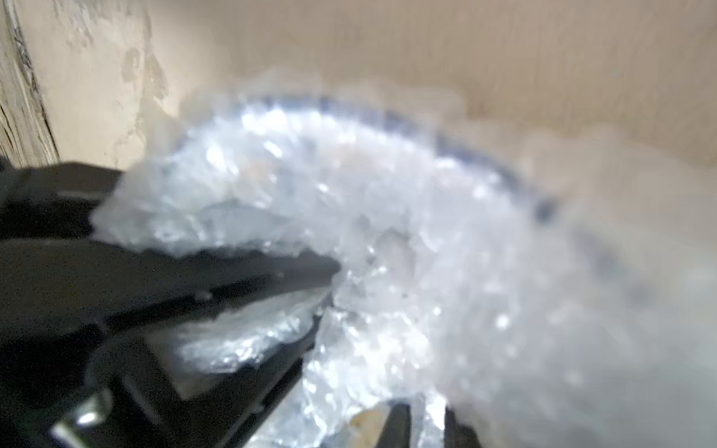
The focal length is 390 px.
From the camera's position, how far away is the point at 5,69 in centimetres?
32.5

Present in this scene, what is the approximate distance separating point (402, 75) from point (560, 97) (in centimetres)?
4.5

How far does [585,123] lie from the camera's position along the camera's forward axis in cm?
8.0

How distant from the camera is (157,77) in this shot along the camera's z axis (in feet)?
0.68

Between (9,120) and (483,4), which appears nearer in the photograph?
(483,4)

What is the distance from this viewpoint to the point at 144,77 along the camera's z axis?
0.22 meters

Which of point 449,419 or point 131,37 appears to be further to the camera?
point 131,37

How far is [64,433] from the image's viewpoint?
0.08 m

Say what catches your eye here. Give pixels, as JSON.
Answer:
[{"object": "bowl", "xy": [477, 159]}]

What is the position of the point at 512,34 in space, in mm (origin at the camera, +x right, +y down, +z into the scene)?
(36, -41, 85)

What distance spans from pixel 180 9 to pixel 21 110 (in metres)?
0.24

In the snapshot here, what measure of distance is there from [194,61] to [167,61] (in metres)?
0.02

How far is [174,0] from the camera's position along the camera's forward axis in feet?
0.58

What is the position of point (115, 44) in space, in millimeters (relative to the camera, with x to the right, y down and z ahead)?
(-124, -88, 227)

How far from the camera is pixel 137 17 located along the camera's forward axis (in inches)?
7.95

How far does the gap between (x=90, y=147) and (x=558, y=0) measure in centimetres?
32.0

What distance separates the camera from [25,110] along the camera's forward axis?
0.34m
